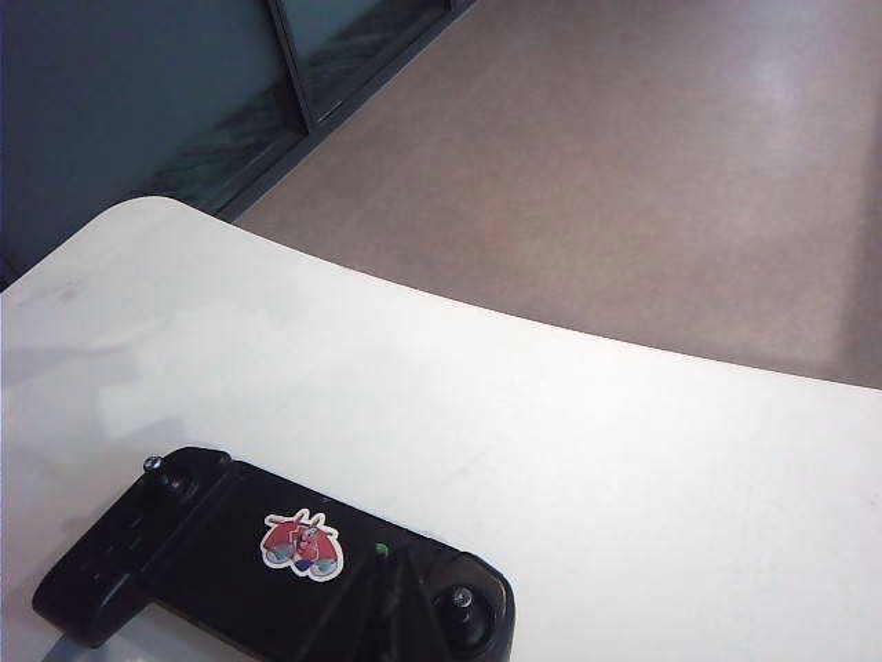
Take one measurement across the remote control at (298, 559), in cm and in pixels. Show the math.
True size ≈ 21.3 cm
Opposite edges: (77, 541), (504, 577)
Size in the image = √((504 - 77)² + (577 - 541)²) = 429 px
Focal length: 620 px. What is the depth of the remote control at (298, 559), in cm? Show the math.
Distance from the camera = focal length · true size / size in the image = 620 · 21.3 / 429 = 30.8 cm
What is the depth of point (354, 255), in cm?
164.7
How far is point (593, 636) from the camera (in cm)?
30.0
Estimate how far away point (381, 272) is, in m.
1.59
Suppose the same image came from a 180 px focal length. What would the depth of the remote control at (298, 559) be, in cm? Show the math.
Distance from the camera = focal length · true size / size in the image = 180 · 21.3 / 429 = 8.9 cm
